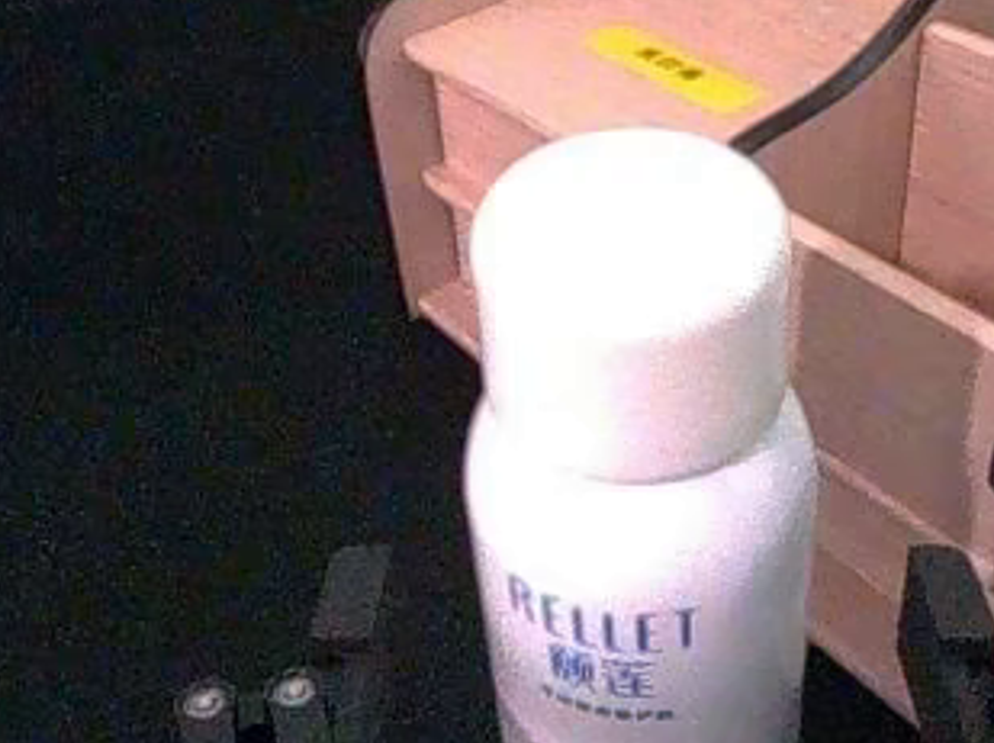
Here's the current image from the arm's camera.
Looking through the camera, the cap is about 5in away.
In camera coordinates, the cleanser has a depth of 5in.
